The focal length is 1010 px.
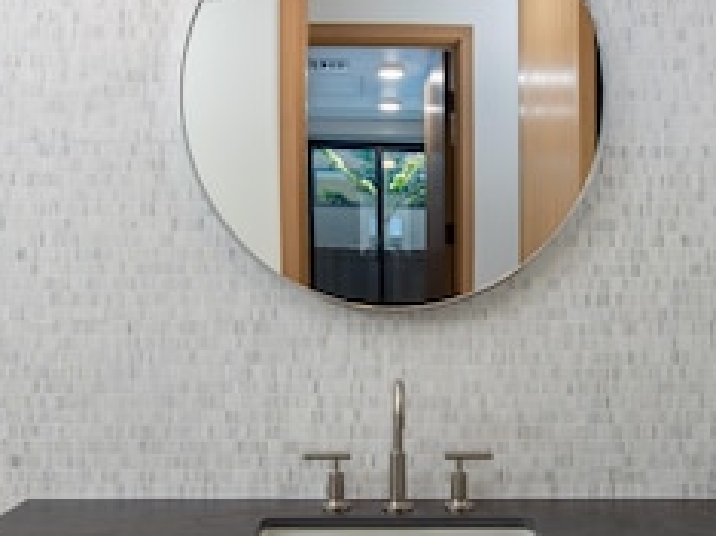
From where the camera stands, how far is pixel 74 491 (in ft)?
5.59

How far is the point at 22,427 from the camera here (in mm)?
1709

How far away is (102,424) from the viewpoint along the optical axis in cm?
170

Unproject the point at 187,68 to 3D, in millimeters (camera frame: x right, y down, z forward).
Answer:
(-278, -328, 1719)

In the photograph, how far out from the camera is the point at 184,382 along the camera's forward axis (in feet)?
5.60

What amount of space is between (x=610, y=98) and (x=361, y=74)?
422 mm

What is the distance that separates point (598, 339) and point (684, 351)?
146 mm

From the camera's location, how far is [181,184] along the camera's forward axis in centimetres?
173

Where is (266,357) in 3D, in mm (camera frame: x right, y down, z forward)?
(-150, 152, 1708)

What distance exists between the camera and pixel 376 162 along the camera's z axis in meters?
1.72

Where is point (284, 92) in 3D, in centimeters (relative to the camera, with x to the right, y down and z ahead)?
(-12, -29, 173)

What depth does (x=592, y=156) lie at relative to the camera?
1.69 metres

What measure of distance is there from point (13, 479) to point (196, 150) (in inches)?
24.5

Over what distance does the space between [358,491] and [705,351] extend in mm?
632

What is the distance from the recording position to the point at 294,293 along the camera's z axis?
172cm

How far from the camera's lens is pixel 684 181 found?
1.70 metres

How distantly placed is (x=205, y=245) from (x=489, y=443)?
1.90ft

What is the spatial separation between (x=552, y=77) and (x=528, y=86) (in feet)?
0.14
